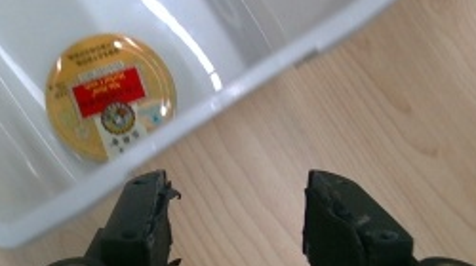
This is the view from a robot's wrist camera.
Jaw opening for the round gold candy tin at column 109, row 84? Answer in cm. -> My estimate is 7.1 cm.
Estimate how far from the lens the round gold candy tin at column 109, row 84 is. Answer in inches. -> Around 9.3 in.
